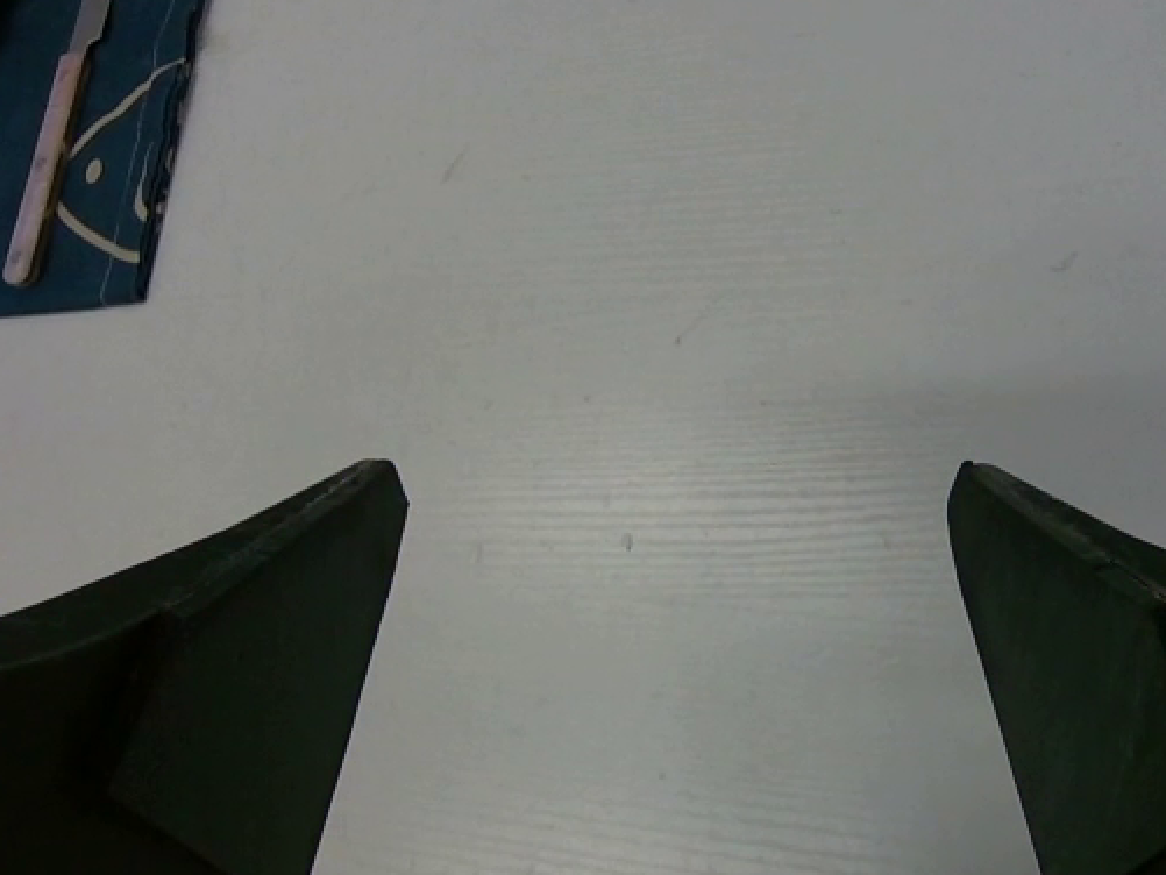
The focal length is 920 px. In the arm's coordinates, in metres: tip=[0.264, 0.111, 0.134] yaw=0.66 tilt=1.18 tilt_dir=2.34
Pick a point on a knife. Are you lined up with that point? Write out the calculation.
Knife: pixel (43, 187)
Going straight down, the gripper lands at: (799, 556)
Gap right in the image ≈ -0.326 m
Gap up in the image ≈ 0.167 m
Image right, in the arm's axes = (cos(yaw), sin(yaw)) = (cos(0.66), sin(0.66)) = (0.790, 0.613)
Image up, in the arm's axes = (-sin(yaw), cos(yaw)) = (-0.613, 0.790)
Move = gap right * image right + gap up * image up = -0.326 * (0.790, 0.613) + 0.167 * (-0.613, 0.790) = (-0.360, -0.068) m
Goal = tip + move = (0.264, 0.111) + (-0.360, -0.068) = (-0.096, 0.043) m
Distance to move = sqrt((-0.360)^2 + (-0.068)^2) = 0.366 m
Lined up (within 0.02 m)? 0.366 >= 0.02, so no
